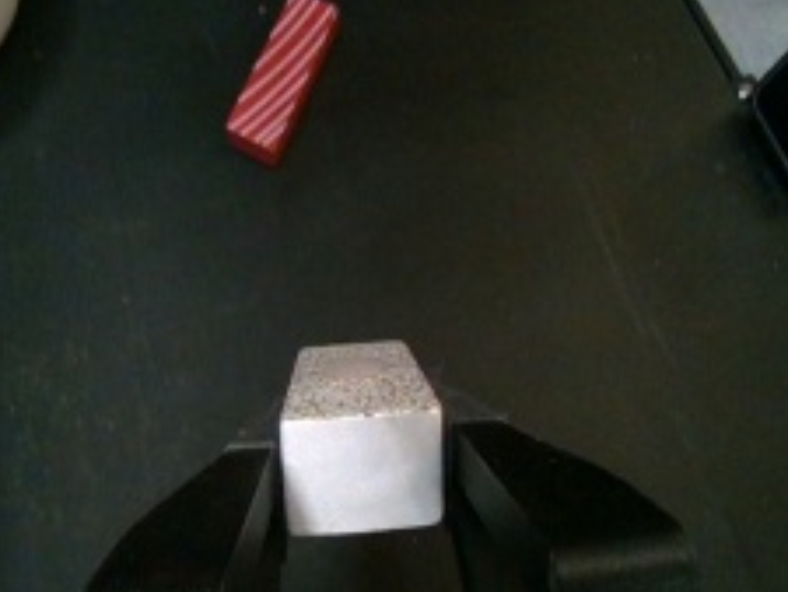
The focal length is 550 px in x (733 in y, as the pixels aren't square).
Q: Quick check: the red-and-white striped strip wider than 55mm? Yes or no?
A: No.
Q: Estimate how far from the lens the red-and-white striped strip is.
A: 268mm.
